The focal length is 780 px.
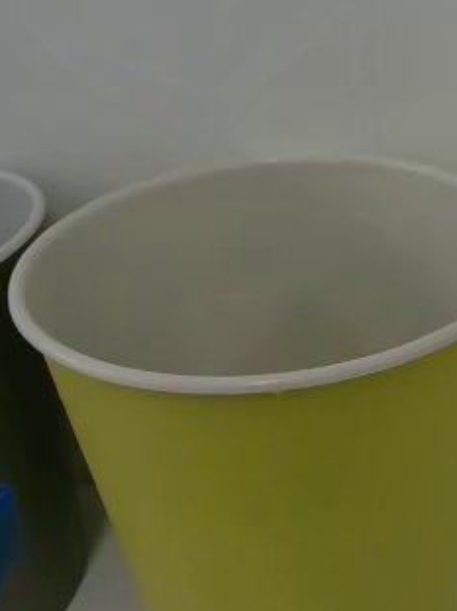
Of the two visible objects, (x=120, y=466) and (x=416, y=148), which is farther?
(x=416, y=148)

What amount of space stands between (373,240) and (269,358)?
10.0 centimetres

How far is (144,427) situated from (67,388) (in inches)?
1.47

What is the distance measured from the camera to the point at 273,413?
23.8cm

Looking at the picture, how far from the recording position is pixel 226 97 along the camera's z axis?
399 millimetres

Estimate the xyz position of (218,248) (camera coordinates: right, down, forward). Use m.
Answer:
(-0.005, -0.031, 0.417)

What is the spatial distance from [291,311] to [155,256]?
0.277ft

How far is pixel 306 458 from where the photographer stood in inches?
9.93

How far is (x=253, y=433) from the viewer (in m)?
0.244

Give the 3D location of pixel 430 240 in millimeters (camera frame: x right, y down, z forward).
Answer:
(98, -31, 365)

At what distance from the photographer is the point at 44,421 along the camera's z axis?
0.404m

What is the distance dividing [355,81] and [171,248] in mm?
127

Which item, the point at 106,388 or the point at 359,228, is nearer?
the point at 106,388

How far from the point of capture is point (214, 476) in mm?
261

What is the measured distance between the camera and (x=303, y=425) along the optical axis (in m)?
0.242

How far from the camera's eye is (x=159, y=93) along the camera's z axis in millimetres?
407

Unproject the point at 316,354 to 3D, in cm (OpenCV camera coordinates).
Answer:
(5.1, 2.8, 44.3)

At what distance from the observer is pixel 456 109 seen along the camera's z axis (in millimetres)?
372

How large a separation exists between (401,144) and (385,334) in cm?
10.1

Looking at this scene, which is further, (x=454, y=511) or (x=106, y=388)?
(x=454, y=511)

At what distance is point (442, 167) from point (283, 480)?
8.12 inches

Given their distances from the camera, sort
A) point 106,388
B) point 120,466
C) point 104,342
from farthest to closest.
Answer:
point 104,342 > point 120,466 > point 106,388

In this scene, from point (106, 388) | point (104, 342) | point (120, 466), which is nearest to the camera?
point (106, 388)
